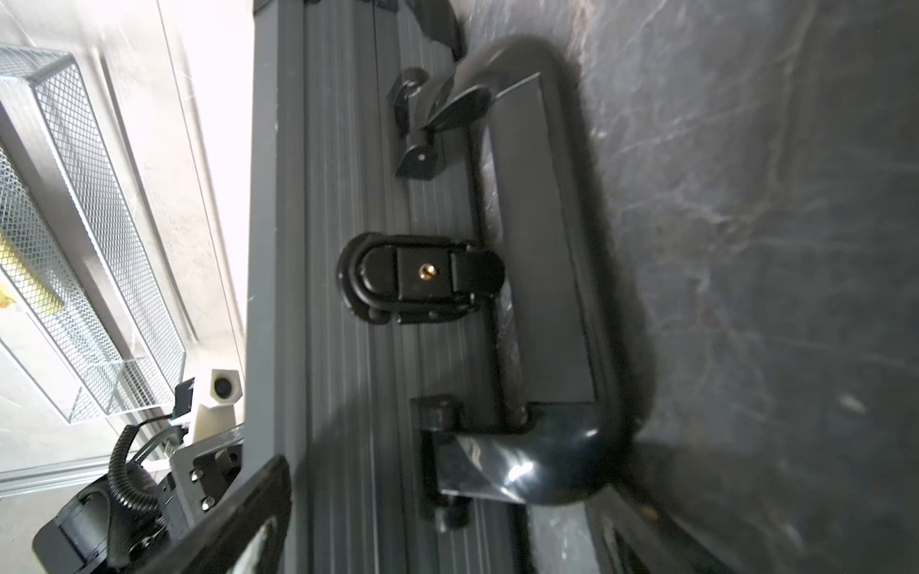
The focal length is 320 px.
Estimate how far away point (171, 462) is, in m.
0.214
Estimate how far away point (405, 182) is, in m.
0.135
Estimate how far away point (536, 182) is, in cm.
9.6
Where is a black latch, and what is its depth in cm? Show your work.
Location: (422, 278)
Edge pixels: (417, 322), (422, 236)
Apparent size = √((422 − 417)² + (322 − 236)²) = 86 px
Real size ≈ 2.9 cm
Depth = focal length × real size / apparent size = 320 × 2.9 / 86 = 10.8 cm
